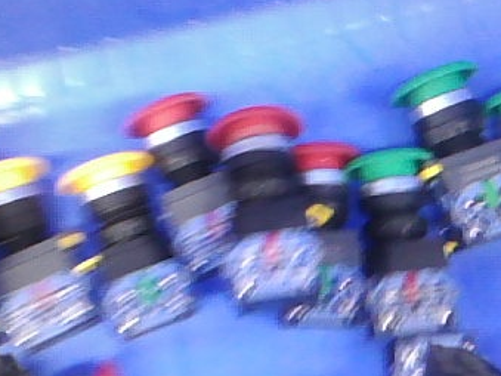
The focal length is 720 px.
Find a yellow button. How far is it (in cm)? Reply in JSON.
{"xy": [116, 166], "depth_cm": 30.5}
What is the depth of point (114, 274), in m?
0.298
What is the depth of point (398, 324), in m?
0.296
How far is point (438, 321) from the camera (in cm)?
29.5
